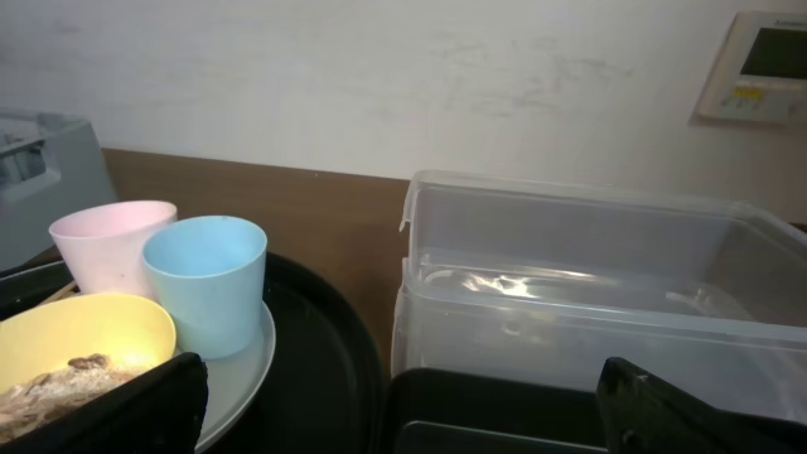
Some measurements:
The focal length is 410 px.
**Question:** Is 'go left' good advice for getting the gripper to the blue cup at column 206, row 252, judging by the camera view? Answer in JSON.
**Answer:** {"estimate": "yes"}

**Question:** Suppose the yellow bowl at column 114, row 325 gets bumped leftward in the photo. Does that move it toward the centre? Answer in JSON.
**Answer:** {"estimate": "no"}

